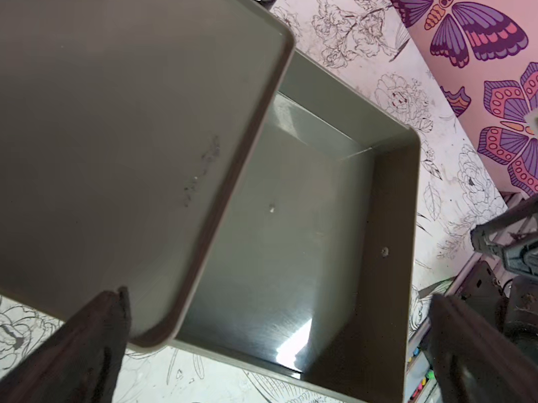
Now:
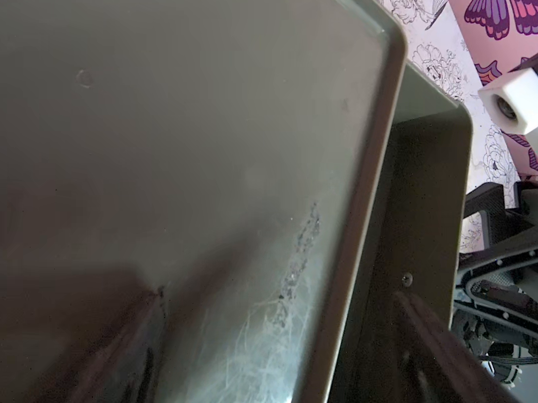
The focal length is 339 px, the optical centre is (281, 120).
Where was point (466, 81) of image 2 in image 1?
[434, 105]
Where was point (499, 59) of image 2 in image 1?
[465, 85]
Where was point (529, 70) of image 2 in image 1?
moved
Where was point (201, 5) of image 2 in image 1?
[138, 15]
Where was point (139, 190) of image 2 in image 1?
[91, 113]
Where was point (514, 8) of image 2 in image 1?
[470, 38]
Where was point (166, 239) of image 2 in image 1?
[105, 143]
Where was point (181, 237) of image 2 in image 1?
[116, 143]
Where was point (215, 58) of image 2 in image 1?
[145, 45]
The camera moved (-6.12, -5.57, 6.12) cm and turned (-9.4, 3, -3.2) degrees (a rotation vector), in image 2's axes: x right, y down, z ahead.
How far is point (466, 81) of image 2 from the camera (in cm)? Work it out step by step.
Same point in image 1: (434, 105)
Lens distortion: small
Corrected for the turn = (434, 105) rotated by (9.4, -3, 3.2) degrees = (418, 57)
Shift in x = 418 - 466 = -48 px
Pixels from centre = 418 - 281 = 137 px
Depth = (focal length × move right - pixels from centre × move ahead) / shift = (339 × (-6.12) - 137 × 6.12) / (-48) = (-2074.68 - 838.44) / (-48) = -2913.12 / (-48) = 60.7 cm
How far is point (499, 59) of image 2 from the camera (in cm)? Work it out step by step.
Same point in image 1: (465, 85)
Lens distortion: small
Corrected for the turn = (465, 85) rotated by (9.4, -3, 3.2) degrees = (451, 39)
Shift in x = 451 - 499 = -48 px
Pixels from centre = 451 - 281 = 170 px
Depth = (focal length × move right - pixels from centre × move ahead) / shift = (339 × (-6.12) - 170 × 6.12) / (-48) = (-2074.68 - 1040.4) / (-48) = -3115.08 / (-48) = 64.9 cm
